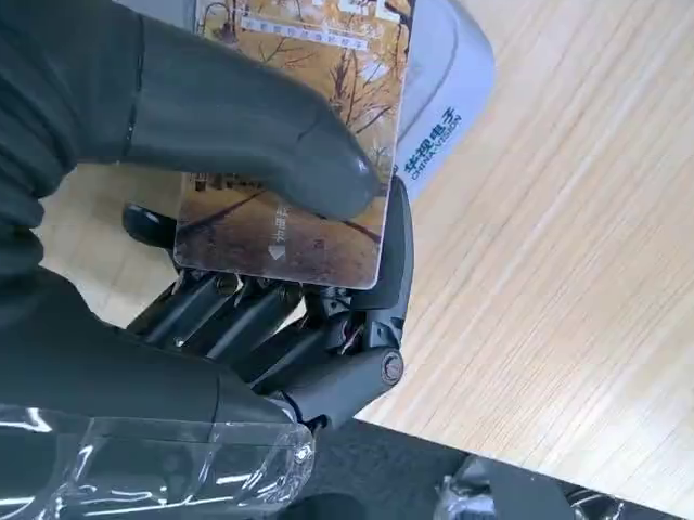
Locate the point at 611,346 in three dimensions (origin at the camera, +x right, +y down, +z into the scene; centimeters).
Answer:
(13.7, 4.5, 23.6)

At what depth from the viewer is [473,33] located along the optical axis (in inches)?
5.27

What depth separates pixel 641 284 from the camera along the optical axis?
0.221 m

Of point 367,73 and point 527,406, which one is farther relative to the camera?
point 527,406

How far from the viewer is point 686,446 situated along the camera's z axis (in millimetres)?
294

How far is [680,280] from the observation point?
8.93 inches

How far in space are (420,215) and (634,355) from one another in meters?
0.163

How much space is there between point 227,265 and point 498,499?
1.285 metres

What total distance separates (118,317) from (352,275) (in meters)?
0.100

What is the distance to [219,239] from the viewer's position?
11.8 cm

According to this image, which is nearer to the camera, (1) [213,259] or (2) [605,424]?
(1) [213,259]

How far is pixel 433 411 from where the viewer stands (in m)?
0.226

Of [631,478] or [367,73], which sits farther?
[631,478]

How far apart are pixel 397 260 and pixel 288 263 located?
0.030 metres

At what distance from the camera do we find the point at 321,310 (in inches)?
5.06

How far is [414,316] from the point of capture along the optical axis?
0.195 m

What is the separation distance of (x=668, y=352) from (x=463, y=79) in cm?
20.9

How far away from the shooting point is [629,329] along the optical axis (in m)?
0.234

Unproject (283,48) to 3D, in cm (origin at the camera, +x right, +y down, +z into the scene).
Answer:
(-1.5, -5.0, 11.0)

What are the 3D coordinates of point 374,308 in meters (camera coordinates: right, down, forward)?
(0.008, 0.013, 0.127)

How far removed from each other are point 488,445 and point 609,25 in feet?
0.668
